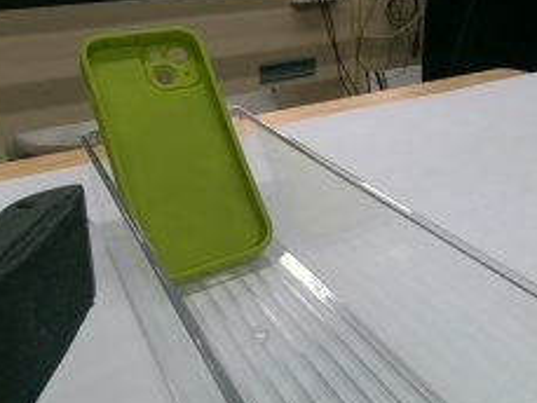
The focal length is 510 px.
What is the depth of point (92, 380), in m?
0.220
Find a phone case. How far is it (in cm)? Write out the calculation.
Position in the image: (184, 179)
Opposite edges: (129, 34), (218, 268)
Apparent size = √((218 - 129)² + (268 - 34)²) = 250 px
Physical size ≈ 15.3 cm
Depth = focal length · physical size / apparent size = 510 · 15.3 / 250 = 31.2 cm
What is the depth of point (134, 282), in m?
0.238
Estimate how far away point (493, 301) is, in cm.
16.8
